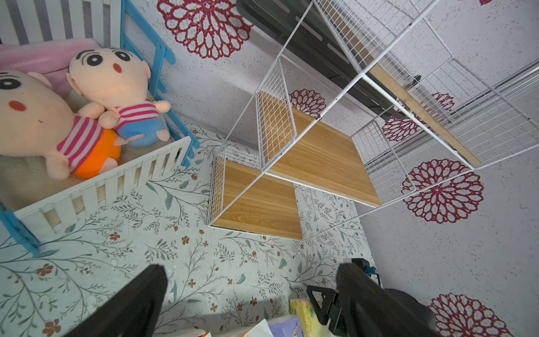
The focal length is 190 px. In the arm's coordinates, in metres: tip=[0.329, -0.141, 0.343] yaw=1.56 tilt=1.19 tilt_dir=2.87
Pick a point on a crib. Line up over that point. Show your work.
Crib: at (42, 220)
Going straight down, the gripper lands at: (153, 305)
Offset right in the picture ≈ -0.176 m
Offset up in the picture ≈ 0.083 m
Picture right, in the arm's axes = (cos(yaw), sin(yaw)) = (cos(1.56), sin(1.56)) = (0.011, 1.000)
Picture up, in the arm's axes = (-sin(yaw), cos(yaw)) = (-1.000, 0.011)
Move = offset right × picture right + offset up × picture up = -0.176 × (0.011, 1.000) + 0.083 × (-1.000, 0.011) = (-0.085, -0.175) m
Goal = tip + move = (0.329, -0.141) + (-0.085, -0.175) = (0.244, -0.316) m
Distance to move = √((-0.085)² + (-0.175)²) = 0.195 m
Already lined up (within 0.02 m)? 0.195 ≥ 0.02, so no
